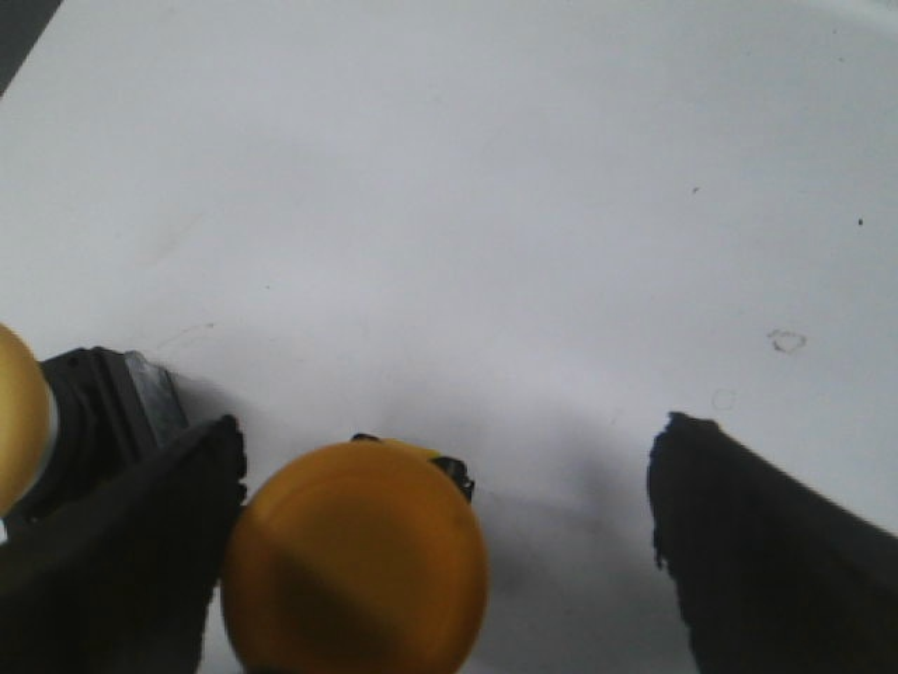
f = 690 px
the yellow button seen at column 354, row 575 lateral side = Left
the yellow button seen at column 354, row 575 observed depth = 0.097 metres
